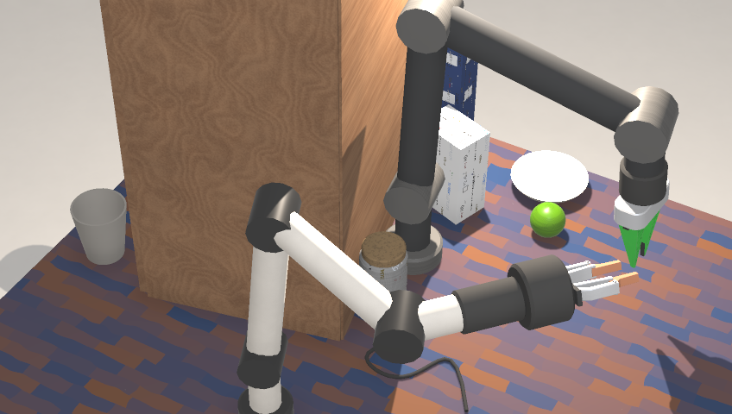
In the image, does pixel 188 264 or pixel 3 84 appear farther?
pixel 3 84

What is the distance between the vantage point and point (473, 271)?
229.0cm

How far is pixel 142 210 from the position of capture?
6.953 feet

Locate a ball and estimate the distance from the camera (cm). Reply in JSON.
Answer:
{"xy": [547, 219], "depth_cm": 230.8}

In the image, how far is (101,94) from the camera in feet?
12.127

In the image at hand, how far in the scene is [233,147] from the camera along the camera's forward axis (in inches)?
78.06

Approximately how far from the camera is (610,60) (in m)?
3.814

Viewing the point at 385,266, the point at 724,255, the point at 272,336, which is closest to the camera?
the point at 272,336

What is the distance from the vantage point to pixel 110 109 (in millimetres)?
3651

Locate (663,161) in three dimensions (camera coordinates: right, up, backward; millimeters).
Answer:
(407, 62, -2010)

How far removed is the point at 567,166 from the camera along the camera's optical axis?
8.051 feet

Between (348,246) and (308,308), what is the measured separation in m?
0.129

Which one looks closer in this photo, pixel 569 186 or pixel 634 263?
pixel 634 263

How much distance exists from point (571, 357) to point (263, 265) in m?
0.559

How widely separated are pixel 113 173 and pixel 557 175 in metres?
1.373

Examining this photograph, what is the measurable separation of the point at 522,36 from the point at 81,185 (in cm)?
123.6

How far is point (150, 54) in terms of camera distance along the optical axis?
191.6cm

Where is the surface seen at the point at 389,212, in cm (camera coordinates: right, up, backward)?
(3.6, -0.8, -221.4)
